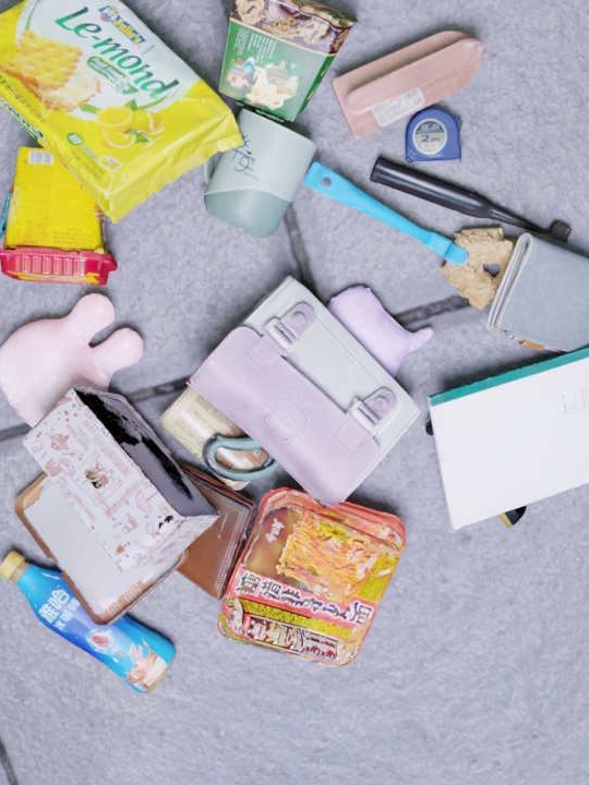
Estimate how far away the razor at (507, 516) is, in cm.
106.9
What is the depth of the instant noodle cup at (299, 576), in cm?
107.7
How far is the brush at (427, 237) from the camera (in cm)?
101.2
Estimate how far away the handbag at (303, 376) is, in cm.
100.9
